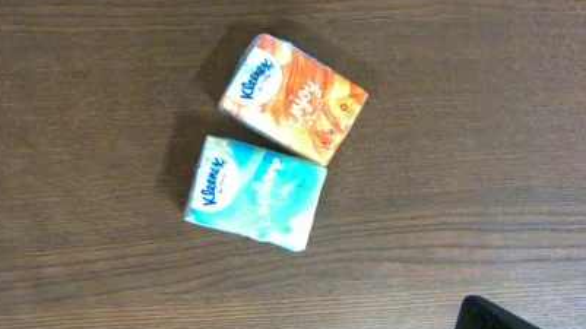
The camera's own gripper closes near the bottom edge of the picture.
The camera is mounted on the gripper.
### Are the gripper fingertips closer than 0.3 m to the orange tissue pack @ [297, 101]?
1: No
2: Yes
2

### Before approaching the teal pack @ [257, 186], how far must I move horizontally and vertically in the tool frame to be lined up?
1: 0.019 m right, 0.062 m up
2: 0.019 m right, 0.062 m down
2

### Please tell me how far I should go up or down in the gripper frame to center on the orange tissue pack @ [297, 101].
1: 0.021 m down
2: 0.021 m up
1

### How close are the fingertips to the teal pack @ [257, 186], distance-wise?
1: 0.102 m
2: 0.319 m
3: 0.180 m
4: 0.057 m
3

